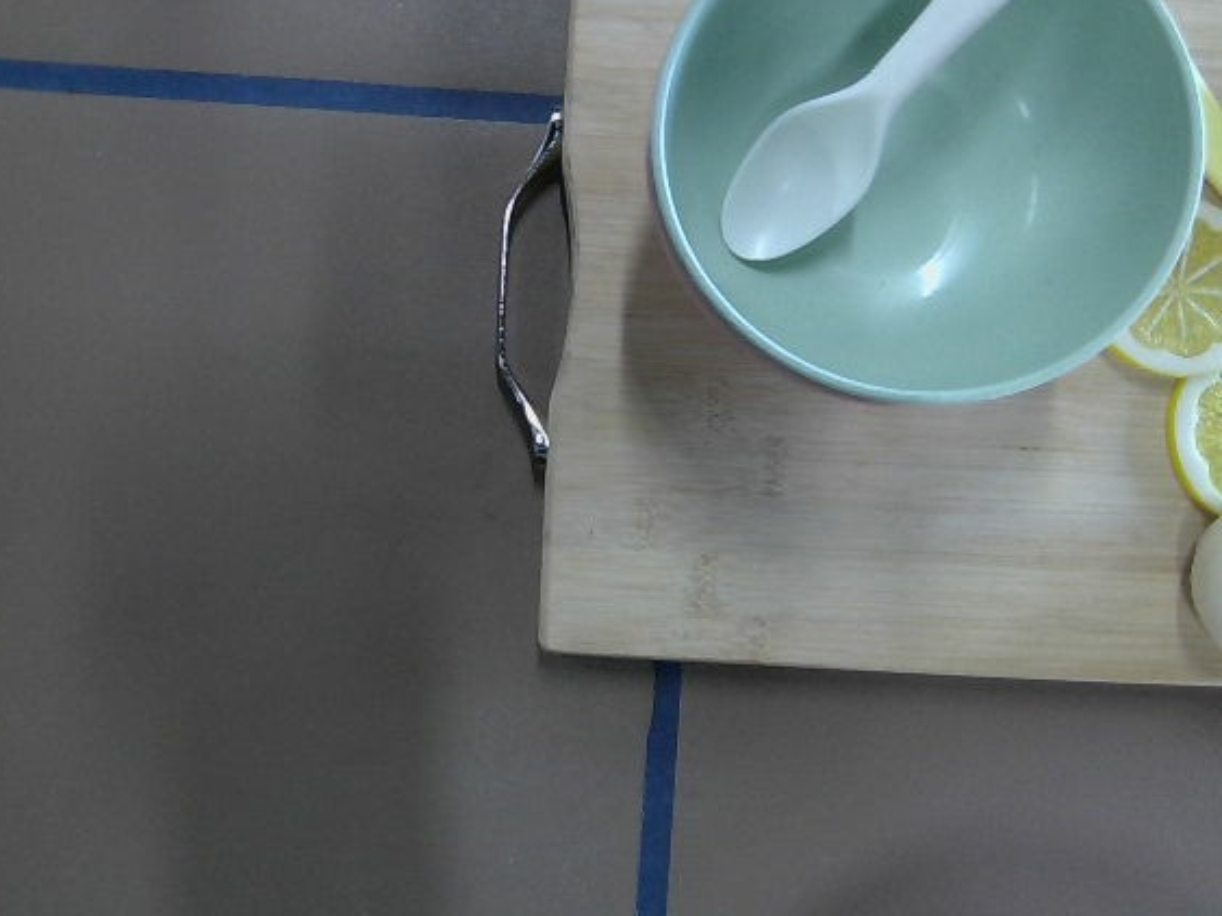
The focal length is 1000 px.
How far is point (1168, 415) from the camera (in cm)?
32.2
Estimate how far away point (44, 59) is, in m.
0.341
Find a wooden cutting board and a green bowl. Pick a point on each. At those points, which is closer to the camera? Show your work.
Wooden cutting board: at (747, 513), depth ≈ 32.1 cm
Green bowl: at (1021, 222), depth ≈ 29.0 cm
Compare the depths: 29.0 < 32.1
Closer to the camera: green bowl
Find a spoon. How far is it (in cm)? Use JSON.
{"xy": [799, 179], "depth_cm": 29.2}
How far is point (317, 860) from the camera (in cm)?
32.8
